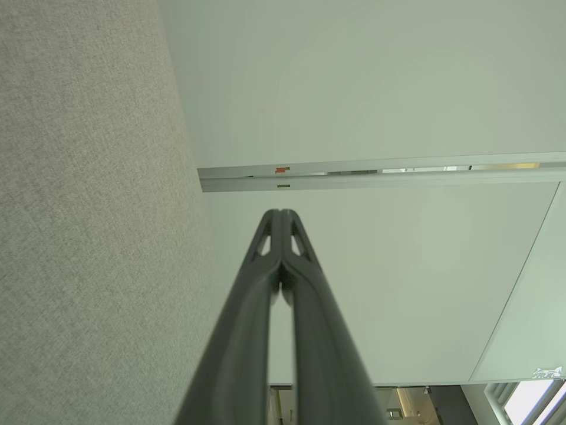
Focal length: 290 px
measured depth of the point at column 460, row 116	69.2cm.
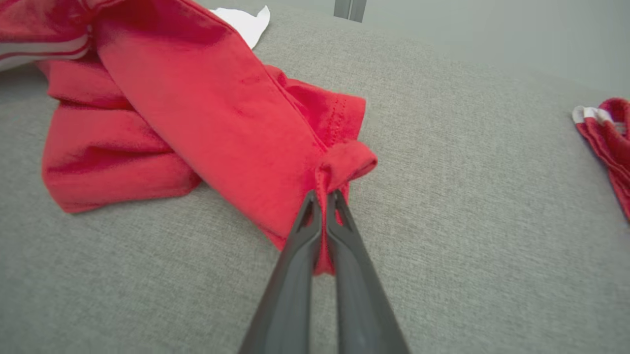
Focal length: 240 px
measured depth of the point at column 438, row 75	24.9cm.
